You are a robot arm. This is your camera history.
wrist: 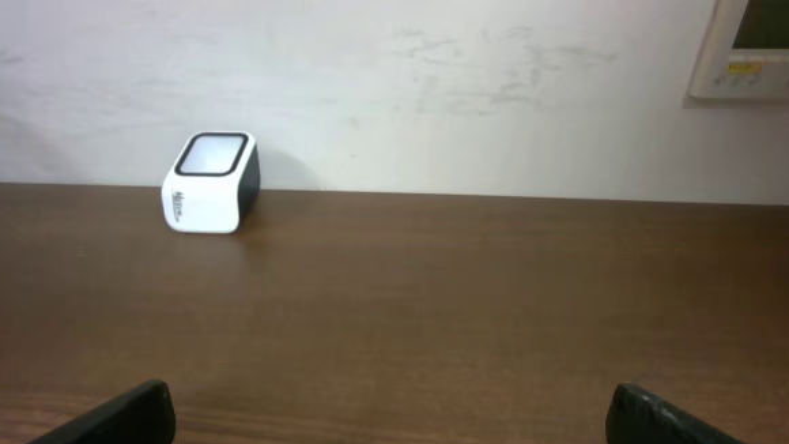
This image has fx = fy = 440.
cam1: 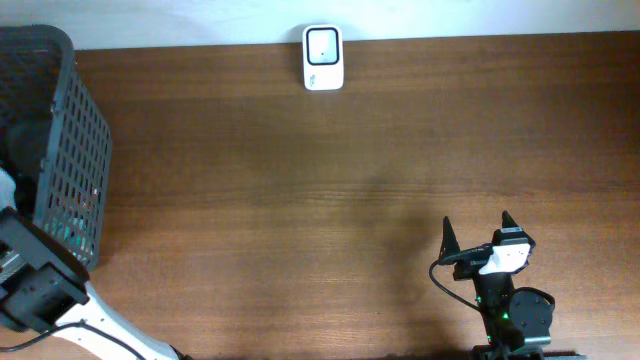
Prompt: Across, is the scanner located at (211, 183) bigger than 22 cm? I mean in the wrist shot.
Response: No

